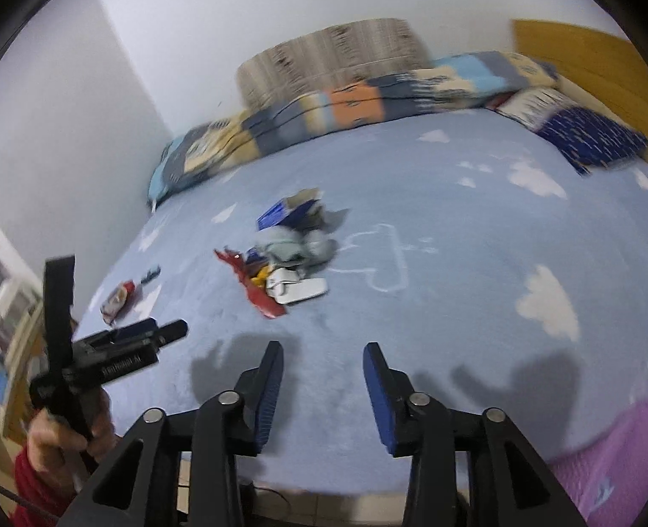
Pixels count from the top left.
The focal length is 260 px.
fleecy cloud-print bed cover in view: yes
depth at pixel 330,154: 0.691 m
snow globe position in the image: not in frame
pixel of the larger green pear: not in this picture
